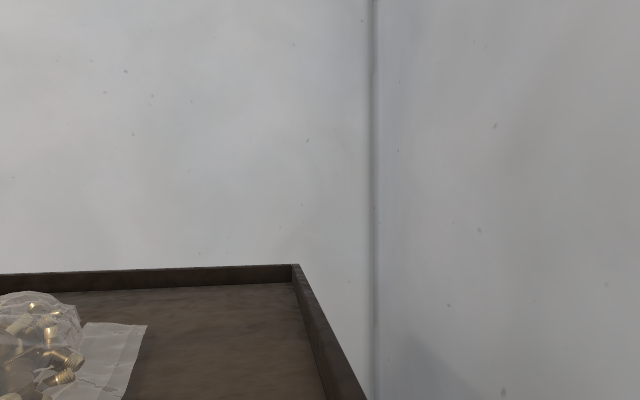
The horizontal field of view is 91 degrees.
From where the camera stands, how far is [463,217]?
55.3cm

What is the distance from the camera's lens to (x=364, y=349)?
1.022 metres

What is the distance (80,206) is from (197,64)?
53.0 centimetres

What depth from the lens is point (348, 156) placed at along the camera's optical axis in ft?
3.341

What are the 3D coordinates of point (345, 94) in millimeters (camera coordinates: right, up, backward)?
(83, 342, -1018)

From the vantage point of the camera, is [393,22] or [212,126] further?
[212,126]

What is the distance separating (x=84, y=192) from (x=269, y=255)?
55.4 cm

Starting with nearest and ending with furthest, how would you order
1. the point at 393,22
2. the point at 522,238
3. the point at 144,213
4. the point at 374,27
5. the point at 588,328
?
1. the point at 588,328
2. the point at 522,238
3. the point at 393,22
4. the point at 144,213
5. the point at 374,27

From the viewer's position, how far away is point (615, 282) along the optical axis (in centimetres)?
31.1

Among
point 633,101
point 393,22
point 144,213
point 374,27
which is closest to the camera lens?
point 633,101

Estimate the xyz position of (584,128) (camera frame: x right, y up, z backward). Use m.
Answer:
(0.288, 0.078, -0.342)

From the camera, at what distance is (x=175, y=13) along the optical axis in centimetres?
93.5

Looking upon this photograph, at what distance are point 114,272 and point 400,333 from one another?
0.666 metres

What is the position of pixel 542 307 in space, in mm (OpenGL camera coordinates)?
(280, -135, -394)

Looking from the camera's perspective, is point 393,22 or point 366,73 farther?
point 366,73

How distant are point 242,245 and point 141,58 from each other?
0.624 m

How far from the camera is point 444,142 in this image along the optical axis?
0.613m

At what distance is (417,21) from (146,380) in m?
0.814

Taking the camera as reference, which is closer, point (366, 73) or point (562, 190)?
point (562, 190)

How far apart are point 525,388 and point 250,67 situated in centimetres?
99.0

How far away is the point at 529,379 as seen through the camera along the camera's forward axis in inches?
16.30

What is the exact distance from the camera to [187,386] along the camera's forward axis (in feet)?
0.767

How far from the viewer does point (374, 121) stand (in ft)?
3.330
